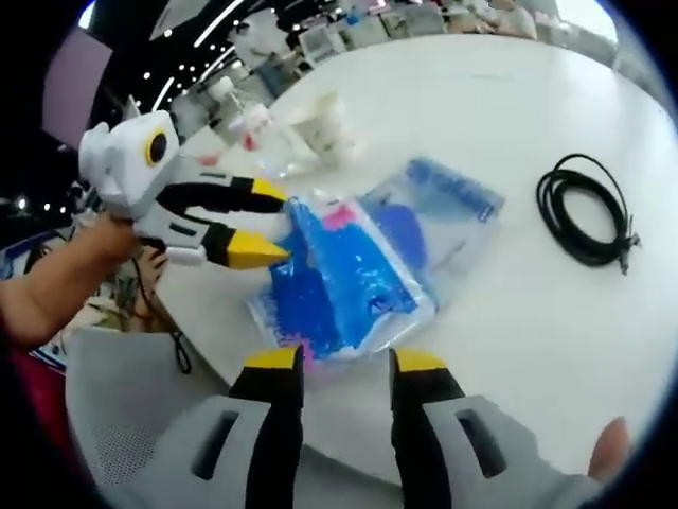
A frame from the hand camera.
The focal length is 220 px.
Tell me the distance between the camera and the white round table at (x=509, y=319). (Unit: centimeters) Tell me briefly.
The depth is 11.7 cm.
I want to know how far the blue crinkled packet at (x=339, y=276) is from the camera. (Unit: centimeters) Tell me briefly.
About 14.2 cm.
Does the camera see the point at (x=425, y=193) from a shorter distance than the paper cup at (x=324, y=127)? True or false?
True
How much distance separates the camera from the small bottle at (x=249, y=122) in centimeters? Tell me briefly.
24.1 cm from the camera.
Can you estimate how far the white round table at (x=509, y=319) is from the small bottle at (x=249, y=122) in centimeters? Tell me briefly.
My estimate is 34.1 cm.
